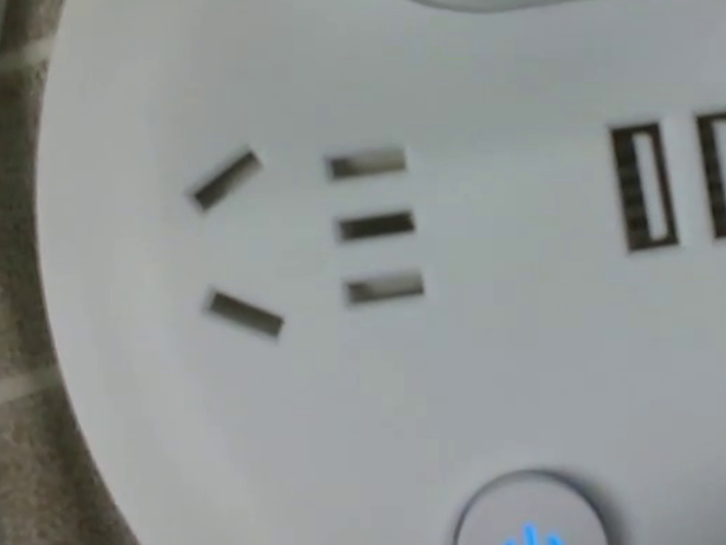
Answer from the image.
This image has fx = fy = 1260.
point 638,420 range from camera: 12.5 centimetres
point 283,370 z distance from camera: 12.8 centimetres
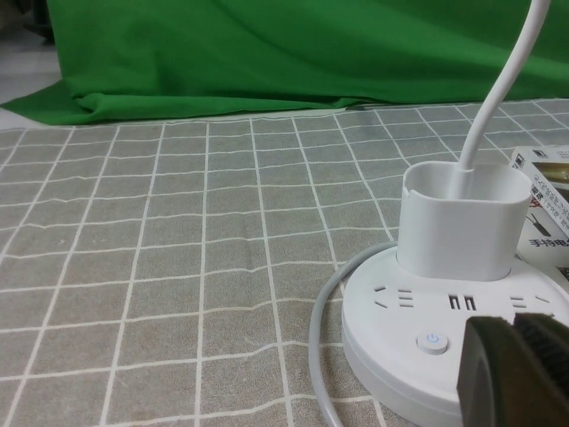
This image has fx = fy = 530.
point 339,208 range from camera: 44.0 centimetres
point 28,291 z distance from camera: 36.7 centimetres
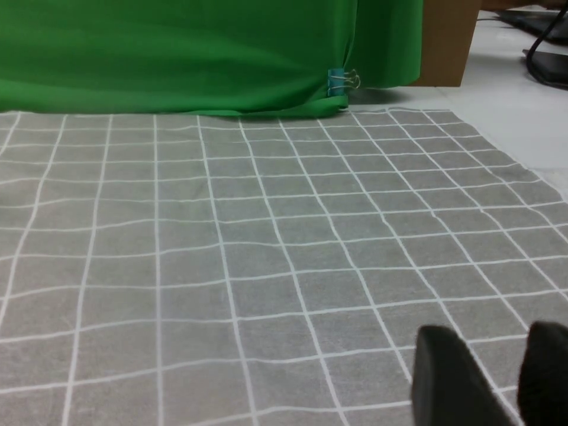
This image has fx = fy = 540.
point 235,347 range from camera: 29.7 centimetres
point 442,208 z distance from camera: 44.4 centimetres
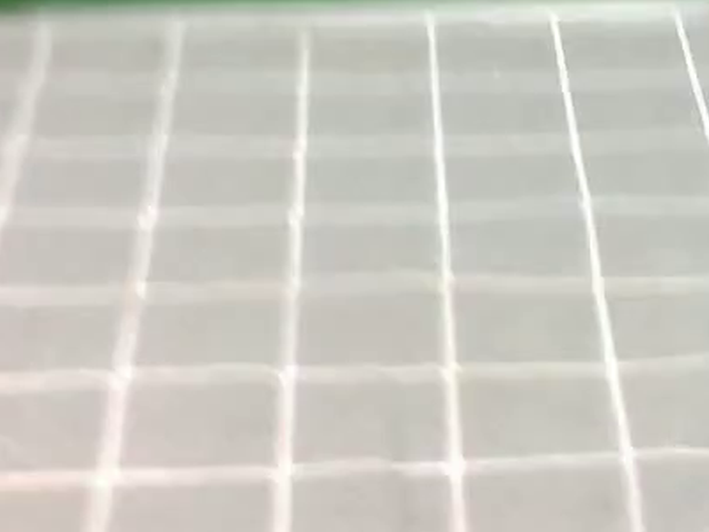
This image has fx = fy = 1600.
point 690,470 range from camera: 43.3 centimetres
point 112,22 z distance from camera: 62.8 centimetres
